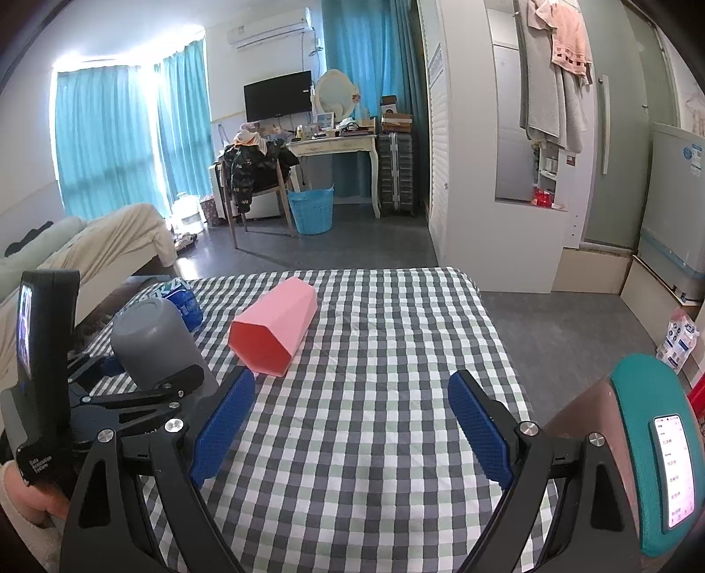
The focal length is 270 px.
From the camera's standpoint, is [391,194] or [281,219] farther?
[281,219]

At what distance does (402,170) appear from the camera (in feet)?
6.548

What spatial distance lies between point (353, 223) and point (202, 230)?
163.4 centimetres

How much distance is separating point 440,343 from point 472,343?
34mm

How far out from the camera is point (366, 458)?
0.172m

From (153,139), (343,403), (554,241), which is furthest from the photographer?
(153,139)

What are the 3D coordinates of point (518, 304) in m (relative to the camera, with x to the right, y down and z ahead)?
(0.780, 0.038, 1.109)

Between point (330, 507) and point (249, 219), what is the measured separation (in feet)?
8.905

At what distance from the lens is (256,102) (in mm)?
2107

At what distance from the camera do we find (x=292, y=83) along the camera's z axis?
196.8 cm

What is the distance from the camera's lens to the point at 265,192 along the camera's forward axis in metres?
1.746

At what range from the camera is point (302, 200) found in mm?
1845

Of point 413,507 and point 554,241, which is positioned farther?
point 554,241

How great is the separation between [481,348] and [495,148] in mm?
964

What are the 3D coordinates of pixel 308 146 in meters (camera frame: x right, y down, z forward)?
(-0.361, -1.232, 1.973)

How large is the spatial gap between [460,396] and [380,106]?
2619 mm

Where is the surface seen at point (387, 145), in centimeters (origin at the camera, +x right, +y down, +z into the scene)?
(27.2, -119.6, 190.4)

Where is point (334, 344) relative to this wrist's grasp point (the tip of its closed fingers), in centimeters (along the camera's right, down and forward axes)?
(-2.0, 1.2, 14.7)

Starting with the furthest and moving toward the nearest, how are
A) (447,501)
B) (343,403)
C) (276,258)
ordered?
1. (276,258)
2. (343,403)
3. (447,501)

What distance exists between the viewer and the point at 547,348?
0.866 m

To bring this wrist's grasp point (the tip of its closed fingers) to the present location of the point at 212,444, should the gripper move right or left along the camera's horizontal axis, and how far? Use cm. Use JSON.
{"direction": "left", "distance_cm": 4.4}

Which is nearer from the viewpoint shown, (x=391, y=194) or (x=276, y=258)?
(x=276, y=258)

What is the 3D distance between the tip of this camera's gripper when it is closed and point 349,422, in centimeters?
9.5

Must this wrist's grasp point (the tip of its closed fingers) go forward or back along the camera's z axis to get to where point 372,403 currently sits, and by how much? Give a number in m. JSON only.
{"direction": "forward", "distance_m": 0.085}

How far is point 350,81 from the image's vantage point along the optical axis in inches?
74.19

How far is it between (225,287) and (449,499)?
15.66 inches

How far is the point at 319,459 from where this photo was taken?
0.569 ft
